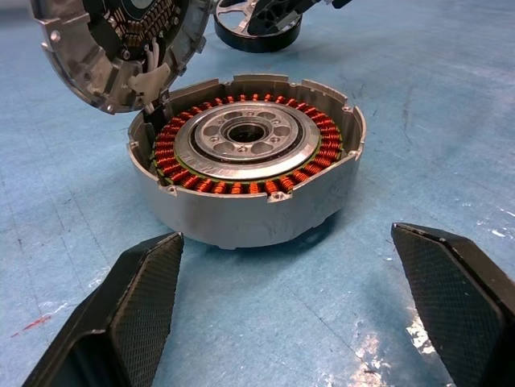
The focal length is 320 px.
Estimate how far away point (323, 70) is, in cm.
24.2
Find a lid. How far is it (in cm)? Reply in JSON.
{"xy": [113, 45], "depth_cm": 10.8}
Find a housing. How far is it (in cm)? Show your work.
Pixel: (245, 174)
Endpoints: (136, 169), (361, 152)
Size in pixels = sqrt((361 - 136)^2 + (169 - 152)^2) = 226 px
Actual size ≈ 7.8 cm
Distance = focal length * actual size / size in pixels = 320 * 7.8 / 226 = 11.0 cm
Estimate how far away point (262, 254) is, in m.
0.121
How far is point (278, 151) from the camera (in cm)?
12.0
